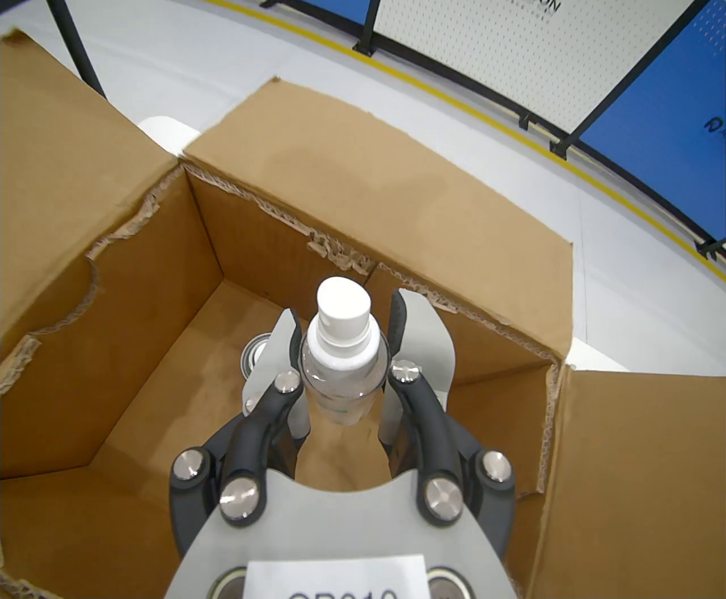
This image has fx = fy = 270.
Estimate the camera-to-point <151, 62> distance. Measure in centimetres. Maybe 128.1cm.
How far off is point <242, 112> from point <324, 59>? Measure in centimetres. ~189.4cm
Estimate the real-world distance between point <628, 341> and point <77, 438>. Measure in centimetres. My estimate is 193.3cm.
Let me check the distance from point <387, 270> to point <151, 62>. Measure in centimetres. They're about 193.0cm apart.
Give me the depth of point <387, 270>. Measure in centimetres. Estimated at 19.8cm.
